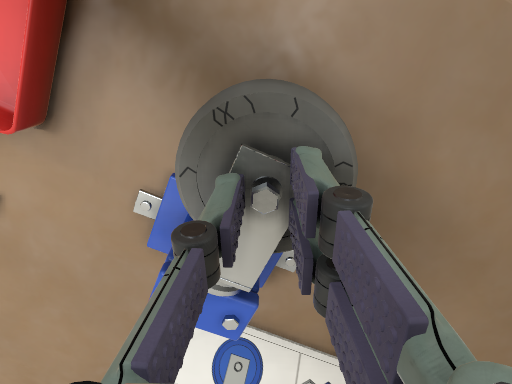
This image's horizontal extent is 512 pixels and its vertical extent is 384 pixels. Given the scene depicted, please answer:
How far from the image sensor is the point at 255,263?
0.168m

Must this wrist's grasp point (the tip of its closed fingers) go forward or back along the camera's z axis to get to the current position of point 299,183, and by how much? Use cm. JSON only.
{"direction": "back", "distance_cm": 2.2}

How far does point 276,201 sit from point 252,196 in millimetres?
11

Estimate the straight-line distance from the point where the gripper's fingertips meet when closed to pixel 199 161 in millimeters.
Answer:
48

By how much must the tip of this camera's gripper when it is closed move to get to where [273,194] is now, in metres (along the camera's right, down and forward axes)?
(0.003, -0.006, 0.005)

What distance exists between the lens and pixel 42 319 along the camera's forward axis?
0.340m

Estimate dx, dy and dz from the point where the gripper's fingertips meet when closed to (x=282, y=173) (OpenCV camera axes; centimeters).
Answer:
(0.8, -1.6, 1.3)

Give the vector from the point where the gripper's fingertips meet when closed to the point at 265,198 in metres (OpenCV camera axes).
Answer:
(-0.001, -0.004, 0.006)

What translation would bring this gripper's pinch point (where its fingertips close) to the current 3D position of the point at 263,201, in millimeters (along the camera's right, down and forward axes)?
(-2, -2, 7)

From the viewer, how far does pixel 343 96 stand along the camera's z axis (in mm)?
222

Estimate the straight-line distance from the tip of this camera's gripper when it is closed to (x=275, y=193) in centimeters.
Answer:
0.9

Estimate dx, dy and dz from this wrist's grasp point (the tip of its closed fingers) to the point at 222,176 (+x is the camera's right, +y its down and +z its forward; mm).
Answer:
(-21, -14, 7)

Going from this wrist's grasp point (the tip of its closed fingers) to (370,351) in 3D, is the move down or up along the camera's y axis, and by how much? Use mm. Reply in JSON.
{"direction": "down", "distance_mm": 32}

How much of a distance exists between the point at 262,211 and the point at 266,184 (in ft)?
0.043

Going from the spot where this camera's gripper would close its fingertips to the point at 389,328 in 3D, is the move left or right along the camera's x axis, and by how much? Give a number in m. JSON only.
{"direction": "right", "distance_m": 0.020}

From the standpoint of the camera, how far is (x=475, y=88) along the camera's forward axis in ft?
0.710

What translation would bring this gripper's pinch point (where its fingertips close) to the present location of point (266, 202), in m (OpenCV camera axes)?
(0.000, -0.002, 0.007)

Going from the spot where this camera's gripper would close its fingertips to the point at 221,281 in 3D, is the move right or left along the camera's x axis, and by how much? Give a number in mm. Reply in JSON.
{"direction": "left", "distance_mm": 25}

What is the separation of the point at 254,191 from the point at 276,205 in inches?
0.49

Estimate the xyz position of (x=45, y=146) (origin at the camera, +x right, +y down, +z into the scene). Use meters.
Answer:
(-0.177, -0.038, 0.248)
